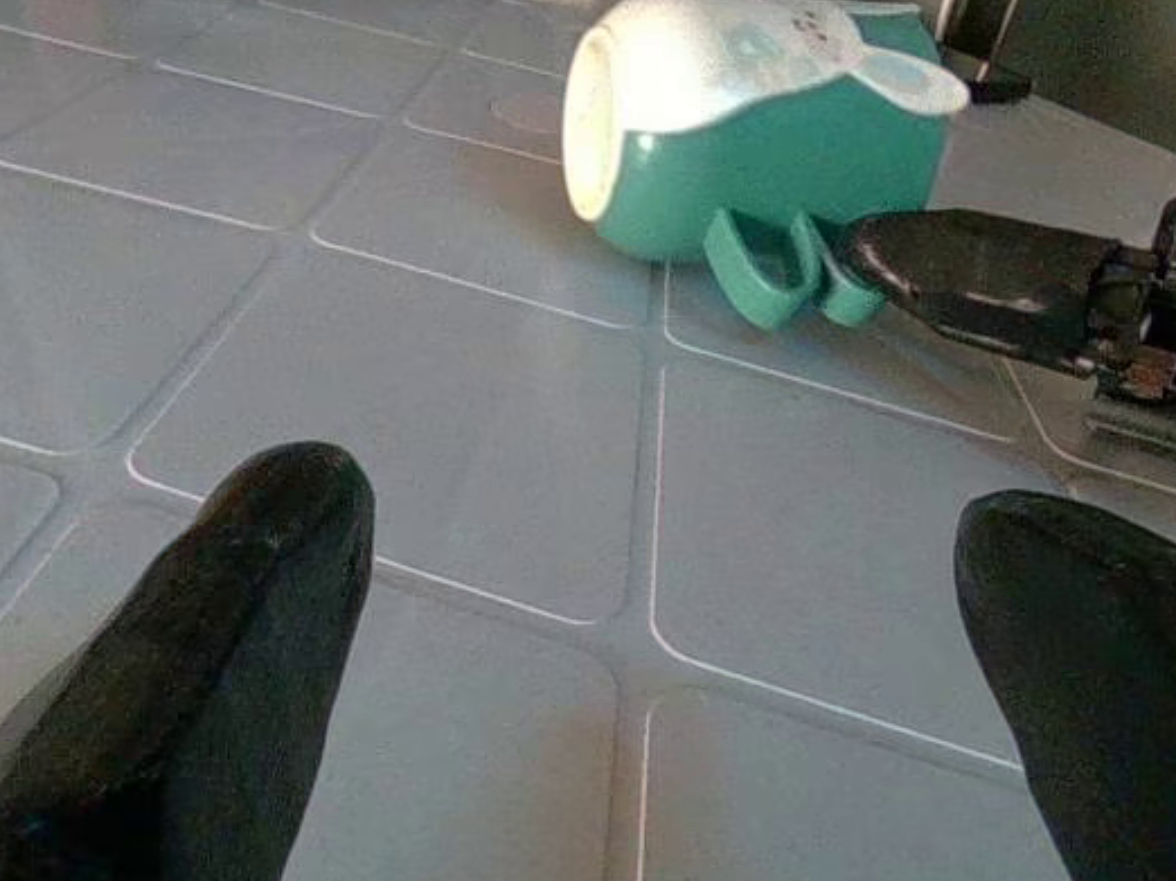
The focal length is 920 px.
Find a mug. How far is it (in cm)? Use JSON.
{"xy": [740, 125], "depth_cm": 24.2}
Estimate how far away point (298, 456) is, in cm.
9.2
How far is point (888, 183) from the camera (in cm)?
25.2
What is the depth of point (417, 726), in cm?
14.4
